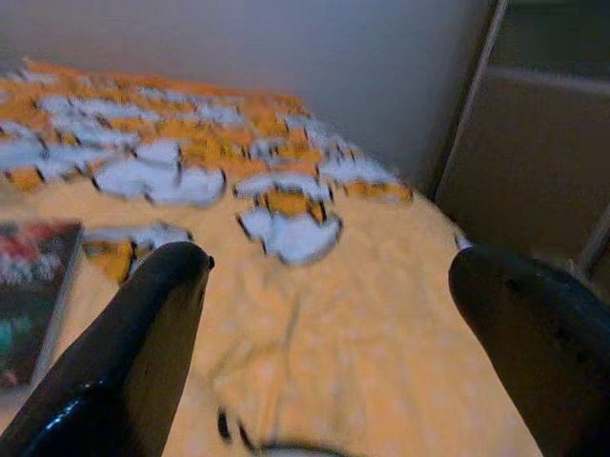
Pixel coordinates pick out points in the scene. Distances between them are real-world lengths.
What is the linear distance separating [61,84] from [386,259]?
3.261ft

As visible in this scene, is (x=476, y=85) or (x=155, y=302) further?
(x=476, y=85)

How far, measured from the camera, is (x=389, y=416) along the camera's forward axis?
10.48 inches

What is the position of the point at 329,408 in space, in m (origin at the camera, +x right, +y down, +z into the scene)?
(0.017, 0.123, 0.262)

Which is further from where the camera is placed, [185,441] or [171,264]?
[185,441]

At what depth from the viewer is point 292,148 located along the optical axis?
775 mm

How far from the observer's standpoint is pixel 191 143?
728mm

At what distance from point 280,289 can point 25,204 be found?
28.7cm

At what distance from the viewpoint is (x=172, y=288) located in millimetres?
77

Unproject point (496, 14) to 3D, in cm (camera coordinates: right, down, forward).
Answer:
(64.3, -70.8, 129.8)

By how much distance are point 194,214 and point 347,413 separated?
295 mm

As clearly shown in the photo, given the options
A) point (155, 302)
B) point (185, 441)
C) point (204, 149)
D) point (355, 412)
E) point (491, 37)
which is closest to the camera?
point (155, 302)

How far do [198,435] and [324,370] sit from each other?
10.5cm

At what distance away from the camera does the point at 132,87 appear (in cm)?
109.0

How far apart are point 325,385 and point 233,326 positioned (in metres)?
0.083

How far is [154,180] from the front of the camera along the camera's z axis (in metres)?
0.553

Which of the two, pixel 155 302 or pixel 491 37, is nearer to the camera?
pixel 155 302

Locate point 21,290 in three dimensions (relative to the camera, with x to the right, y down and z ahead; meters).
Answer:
(-0.201, 0.046, 0.278)

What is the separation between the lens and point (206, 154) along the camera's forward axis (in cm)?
67.6

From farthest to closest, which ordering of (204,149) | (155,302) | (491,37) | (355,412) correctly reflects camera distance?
(491,37) → (204,149) → (355,412) → (155,302)

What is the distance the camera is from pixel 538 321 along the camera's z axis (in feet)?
0.231

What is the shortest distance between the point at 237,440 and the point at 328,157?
0.588 meters

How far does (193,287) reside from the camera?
0.294ft
